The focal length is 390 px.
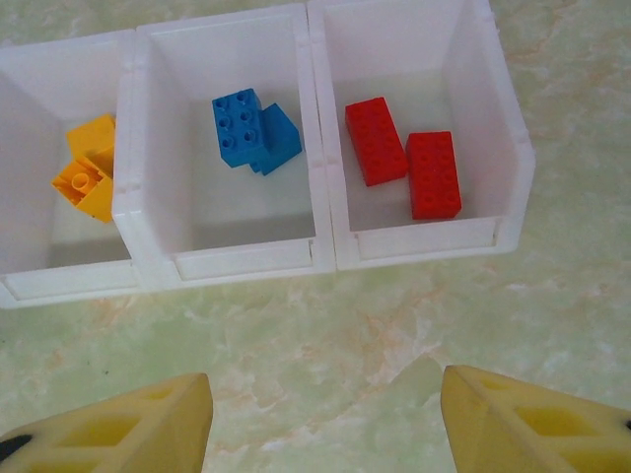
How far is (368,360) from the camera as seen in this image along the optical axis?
0.271 m

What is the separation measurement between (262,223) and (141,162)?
9.9cm

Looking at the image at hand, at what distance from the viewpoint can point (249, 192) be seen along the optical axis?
0.310 metres

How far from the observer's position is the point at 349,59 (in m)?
0.305

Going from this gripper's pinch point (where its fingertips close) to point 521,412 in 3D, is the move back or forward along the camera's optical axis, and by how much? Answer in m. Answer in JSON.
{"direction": "back", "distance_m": 0.024}

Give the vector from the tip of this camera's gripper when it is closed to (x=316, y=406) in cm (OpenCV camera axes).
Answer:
(-0.3, 8.1, 17.2)

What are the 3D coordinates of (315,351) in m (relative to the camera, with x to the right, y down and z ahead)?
(-0.002, 0.082, 0.276)

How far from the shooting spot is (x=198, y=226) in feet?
1.001

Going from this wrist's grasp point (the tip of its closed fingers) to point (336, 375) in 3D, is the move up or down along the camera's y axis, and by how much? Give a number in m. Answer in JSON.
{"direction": "down", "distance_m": 0.061}

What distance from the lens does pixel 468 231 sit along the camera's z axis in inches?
9.79

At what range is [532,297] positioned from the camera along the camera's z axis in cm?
27.4

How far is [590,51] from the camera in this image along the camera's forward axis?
0.325 metres

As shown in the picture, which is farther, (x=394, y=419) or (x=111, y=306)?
(x=111, y=306)

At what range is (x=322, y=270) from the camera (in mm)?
259

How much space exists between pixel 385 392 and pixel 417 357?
0.108 feet

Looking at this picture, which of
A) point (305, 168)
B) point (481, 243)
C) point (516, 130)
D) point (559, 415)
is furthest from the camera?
point (305, 168)

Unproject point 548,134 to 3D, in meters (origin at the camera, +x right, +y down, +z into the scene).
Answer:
(0.186, -0.083, 0.307)

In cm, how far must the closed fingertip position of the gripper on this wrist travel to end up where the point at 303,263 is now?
16.6

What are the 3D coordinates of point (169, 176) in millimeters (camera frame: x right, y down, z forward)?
(-105, -43, 271)

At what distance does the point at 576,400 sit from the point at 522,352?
222 millimetres

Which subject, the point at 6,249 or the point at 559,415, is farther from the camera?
the point at 6,249

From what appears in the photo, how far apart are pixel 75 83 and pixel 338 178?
233 mm

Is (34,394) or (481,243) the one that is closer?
(481,243)

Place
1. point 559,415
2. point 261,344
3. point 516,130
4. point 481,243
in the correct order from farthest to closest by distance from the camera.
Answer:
point 261,344 > point 481,243 > point 516,130 > point 559,415

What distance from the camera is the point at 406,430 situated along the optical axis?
0.842 feet

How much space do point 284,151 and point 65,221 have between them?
0.192m

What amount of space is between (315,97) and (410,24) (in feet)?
0.338
